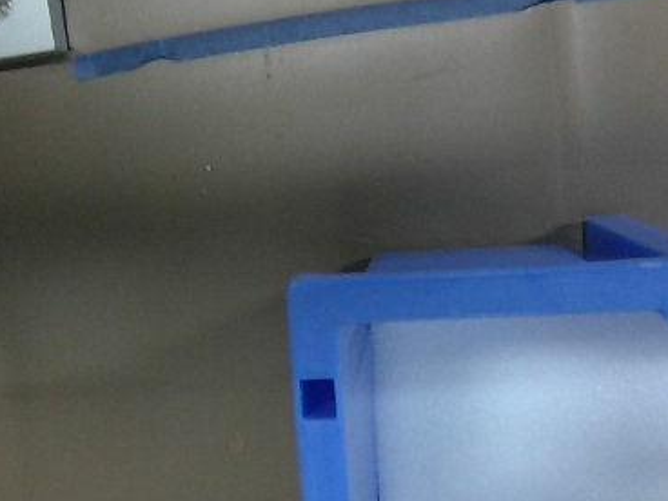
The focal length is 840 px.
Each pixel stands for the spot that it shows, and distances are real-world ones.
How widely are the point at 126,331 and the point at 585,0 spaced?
222 mm

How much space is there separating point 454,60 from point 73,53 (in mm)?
151

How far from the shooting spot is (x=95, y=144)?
343 millimetres

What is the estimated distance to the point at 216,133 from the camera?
0.339 m

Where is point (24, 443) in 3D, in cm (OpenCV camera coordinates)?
(-13.5, 8.4, 35.9)

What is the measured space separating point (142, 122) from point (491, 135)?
138 millimetres

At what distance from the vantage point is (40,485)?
36.0 cm

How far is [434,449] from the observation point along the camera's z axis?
326mm

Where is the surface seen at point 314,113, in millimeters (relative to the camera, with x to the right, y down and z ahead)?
(-8, -54, 335)

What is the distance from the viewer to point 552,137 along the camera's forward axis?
0.326m

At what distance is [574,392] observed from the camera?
1.048 ft

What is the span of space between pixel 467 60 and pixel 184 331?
0.157 metres

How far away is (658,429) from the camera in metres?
0.315

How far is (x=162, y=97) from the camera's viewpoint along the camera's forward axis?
1.113ft

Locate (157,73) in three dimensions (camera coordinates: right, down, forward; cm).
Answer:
(-7.1, -7.0, 33.8)

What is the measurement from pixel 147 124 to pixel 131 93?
0.045 feet

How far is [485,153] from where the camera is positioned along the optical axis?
0.330 meters

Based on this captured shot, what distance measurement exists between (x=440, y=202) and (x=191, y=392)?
13.0 centimetres
